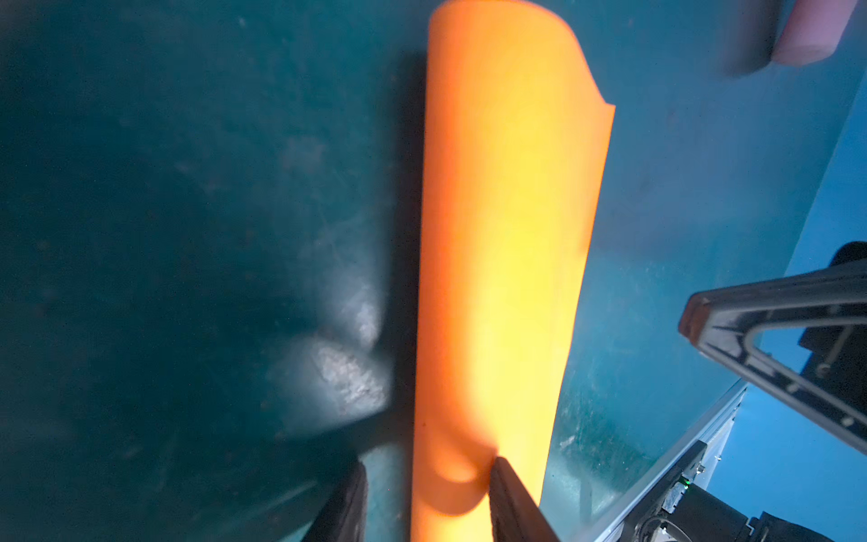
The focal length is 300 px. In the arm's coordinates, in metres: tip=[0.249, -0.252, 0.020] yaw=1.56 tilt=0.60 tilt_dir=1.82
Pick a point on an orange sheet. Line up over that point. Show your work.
Orange sheet: pixel (519, 117)
Spot straight below the gripper: (426, 467)
Gap right in the picture ~ 0.015 m
Gap up in the picture ~ 0.091 m
Picture right, in the arm's axes = (cos(yaw), sin(yaw)) = (cos(1.56), sin(1.56)) = (0.011, 1.000)
Picture up, in the arm's axes = (-sin(yaw), cos(yaw)) = (-1.000, 0.011)
Move = gap right * picture right + gap up * picture up = 0.015 * (0.011, 1.000) + 0.091 * (-1.000, 0.011) = (-0.091, 0.016) m
New position = tip + move = (0.249, -0.252) + (-0.091, 0.016) = (0.158, -0.236) m
Distance to move = sqrt((-0.091)**2 + 0.016**2) = 0.092 m
Lined up already (within 0.02 m)? 0.092 >= 0.02, so no
